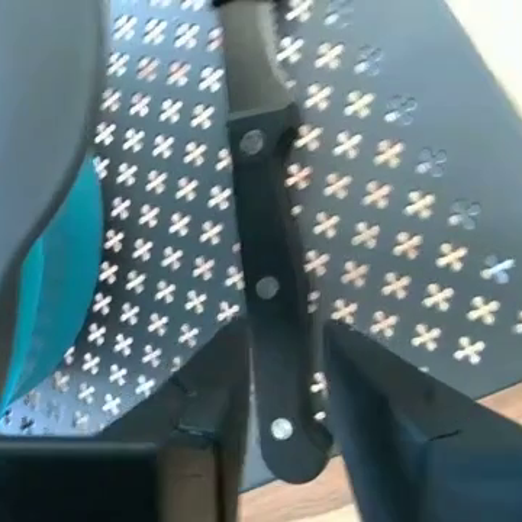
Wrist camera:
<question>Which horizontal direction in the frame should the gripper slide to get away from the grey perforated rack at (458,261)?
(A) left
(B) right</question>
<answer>(A)</answer>
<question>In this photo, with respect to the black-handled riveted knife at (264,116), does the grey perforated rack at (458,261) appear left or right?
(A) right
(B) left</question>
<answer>(A)</answer>
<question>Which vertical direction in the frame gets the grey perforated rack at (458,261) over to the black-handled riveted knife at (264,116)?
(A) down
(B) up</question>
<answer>(B)</answer>
